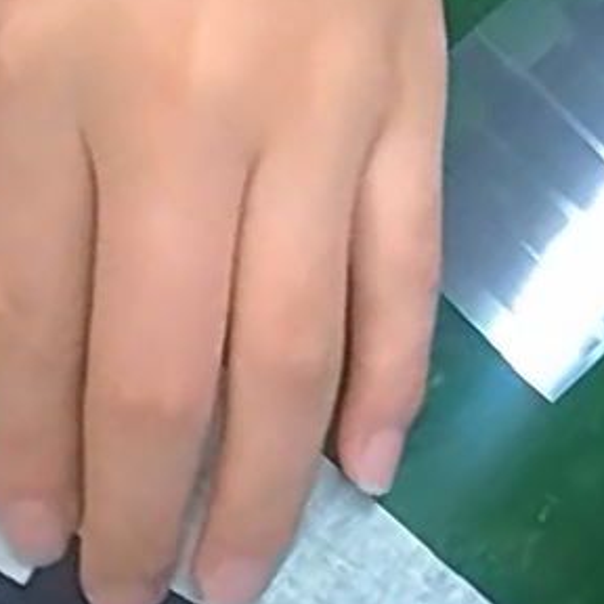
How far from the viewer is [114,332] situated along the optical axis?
0.170 meters

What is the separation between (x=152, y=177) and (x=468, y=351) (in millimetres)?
65

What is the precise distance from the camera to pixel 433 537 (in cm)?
19.9

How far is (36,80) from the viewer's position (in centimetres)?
16.9

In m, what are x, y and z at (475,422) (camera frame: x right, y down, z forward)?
(0.029, 0.020, 0.202)

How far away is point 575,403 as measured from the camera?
0.202m

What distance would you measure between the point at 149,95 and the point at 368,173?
0.035m

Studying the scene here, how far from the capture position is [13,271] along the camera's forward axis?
0.586 ft

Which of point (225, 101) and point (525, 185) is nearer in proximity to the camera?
point (225, 101)

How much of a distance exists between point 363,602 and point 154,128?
8.3 cm

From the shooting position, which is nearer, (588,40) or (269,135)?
(269,135)

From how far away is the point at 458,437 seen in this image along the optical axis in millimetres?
202

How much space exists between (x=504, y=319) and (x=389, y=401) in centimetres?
2.9

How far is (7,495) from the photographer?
195mm

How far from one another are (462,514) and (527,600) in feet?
0.056

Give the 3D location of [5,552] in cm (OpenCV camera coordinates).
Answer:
(-4.8, 4.1, 20.4)

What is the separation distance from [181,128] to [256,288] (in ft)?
0.078

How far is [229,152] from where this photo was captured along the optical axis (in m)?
0.172

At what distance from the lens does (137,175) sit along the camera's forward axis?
169 millimetres

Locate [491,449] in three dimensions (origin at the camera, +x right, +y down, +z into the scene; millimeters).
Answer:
(31, 24, 202)
